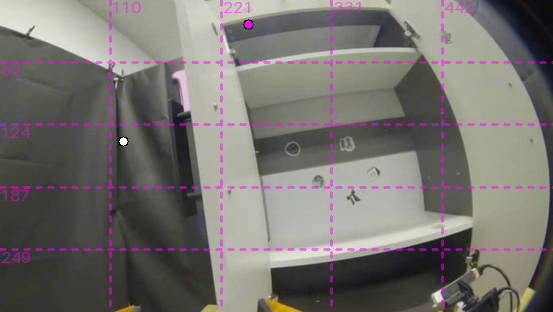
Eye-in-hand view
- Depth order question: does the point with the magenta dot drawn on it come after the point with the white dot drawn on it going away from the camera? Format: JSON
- {"value": false}
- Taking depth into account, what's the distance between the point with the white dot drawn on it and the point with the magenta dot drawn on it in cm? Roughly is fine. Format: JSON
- {"value_cm": 68}
